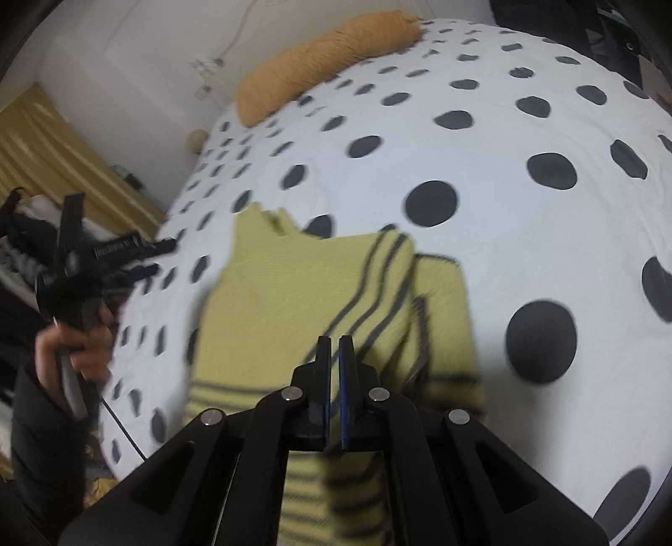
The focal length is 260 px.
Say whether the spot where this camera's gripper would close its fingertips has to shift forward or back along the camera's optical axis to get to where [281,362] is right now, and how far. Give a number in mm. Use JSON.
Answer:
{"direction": "forward", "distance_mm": 52}

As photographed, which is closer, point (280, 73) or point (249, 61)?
point (280, 73)

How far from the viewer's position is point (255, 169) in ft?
1.886

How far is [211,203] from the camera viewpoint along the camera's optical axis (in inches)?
24.79

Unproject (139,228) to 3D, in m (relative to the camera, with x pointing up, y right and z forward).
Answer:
(0.376, -1.530, 1.597)

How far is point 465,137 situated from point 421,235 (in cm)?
16.7

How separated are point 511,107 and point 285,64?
92.2 cm

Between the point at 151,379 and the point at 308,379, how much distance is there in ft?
1.527

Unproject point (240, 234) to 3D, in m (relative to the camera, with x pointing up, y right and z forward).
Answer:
(0.057, -0.126, 0.333)

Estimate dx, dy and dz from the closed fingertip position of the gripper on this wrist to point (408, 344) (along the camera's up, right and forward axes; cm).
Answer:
(-0.3, 4.2, 1.3)

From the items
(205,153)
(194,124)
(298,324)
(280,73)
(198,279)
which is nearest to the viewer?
(298,324)

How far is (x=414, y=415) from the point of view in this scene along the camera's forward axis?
6.7cm

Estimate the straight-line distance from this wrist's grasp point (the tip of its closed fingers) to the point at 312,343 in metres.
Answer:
0.047

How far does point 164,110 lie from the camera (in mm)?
1355

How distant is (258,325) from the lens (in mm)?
214

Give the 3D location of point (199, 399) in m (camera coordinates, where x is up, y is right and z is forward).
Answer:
(-0.122, -0.133, 0.210)

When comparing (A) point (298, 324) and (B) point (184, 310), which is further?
(B) point (184, 310)

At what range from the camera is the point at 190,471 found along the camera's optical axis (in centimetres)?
4.2

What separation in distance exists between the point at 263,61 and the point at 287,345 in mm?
1788

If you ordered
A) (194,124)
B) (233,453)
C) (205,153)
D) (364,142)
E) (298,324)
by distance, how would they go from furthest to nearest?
1. (194,124)
2. (205,153)
3. (364,142)
4. (298,324)
5. (233,453)

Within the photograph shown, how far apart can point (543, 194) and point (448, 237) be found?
0.371 ft

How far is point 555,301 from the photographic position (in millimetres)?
140

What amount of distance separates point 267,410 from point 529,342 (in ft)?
0.572

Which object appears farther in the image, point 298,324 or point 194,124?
point 194,124

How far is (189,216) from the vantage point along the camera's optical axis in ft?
2.237

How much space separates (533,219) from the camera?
0.176 meters

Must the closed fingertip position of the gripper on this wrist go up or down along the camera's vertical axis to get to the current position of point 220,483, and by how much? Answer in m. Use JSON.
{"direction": "down", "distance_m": 0.019}
